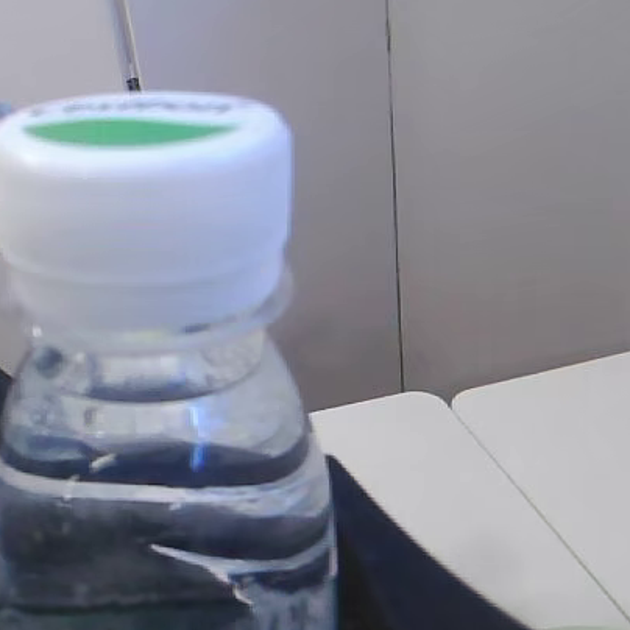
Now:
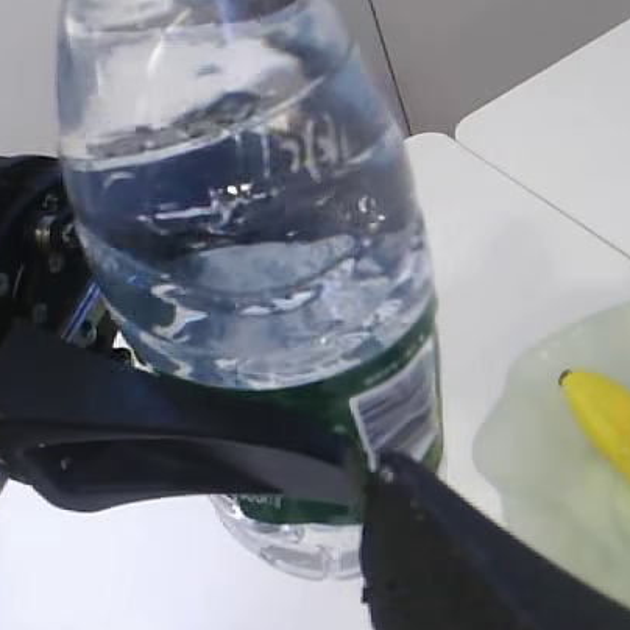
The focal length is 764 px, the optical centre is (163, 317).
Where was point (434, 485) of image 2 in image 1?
on the gripper
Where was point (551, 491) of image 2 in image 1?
out of view
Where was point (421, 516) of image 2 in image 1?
on the gripper
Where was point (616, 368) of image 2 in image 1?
out of view
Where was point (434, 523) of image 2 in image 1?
on the gripper
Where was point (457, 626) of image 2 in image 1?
on the gripper
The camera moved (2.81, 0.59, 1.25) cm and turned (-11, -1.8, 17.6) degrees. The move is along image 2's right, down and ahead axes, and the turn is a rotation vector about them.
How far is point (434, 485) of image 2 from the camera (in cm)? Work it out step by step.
Match in image 1: it moves with the camera, so can't triangulate
Depth ≈ 10.4 cm
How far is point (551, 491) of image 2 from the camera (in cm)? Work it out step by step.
Match in image 1: out of view, so can't triangulate
Depth ≈ 42.6 cm
